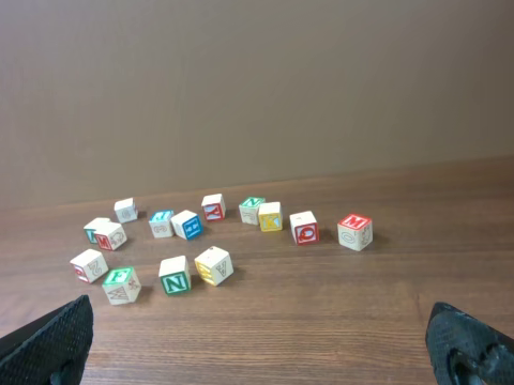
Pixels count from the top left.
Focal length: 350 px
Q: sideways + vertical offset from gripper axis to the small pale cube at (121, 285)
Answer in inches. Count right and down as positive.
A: (-6.2, 7.3)
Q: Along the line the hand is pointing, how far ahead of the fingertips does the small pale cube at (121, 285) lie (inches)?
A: 9.3
